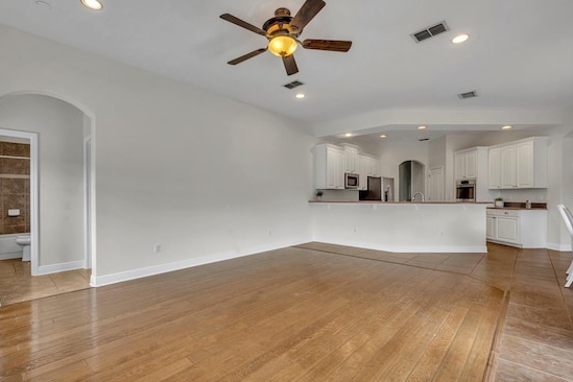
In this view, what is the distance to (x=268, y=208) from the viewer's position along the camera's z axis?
602cm

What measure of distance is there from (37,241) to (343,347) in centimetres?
454

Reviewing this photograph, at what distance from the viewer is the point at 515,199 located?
23.4 feet

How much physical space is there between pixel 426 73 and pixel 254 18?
2.68 meters

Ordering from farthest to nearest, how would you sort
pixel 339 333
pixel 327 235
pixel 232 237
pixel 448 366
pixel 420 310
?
pixel 327 235, pixel 232 237, pixel 420 310, pixel 339 333, pixel 448 366

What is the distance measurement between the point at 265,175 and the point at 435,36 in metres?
3.67

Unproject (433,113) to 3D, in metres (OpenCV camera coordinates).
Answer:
(2.93, -1.55, 5.91)

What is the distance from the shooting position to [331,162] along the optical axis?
23.6ft

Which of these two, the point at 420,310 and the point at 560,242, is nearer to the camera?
the point at 420,310

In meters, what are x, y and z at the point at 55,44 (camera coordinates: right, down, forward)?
(-2.72, -1.72, 3.27)

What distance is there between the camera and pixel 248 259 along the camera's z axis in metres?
5.11

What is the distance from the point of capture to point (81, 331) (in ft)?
7.95

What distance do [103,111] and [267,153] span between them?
3107mm

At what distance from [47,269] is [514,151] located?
30.9 ft

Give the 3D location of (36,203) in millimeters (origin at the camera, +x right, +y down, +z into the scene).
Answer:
(-3723, 180, 4059)

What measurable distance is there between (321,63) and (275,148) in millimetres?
2546

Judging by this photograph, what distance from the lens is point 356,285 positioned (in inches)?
146

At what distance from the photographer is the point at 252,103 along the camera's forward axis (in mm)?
5584

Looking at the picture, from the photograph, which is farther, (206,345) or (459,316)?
(459,316)

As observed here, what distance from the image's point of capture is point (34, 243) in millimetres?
4025

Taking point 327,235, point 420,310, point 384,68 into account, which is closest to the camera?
point 420,310

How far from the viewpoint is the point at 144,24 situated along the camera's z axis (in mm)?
2989

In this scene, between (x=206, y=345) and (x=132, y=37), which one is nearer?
(x=206, y=345)
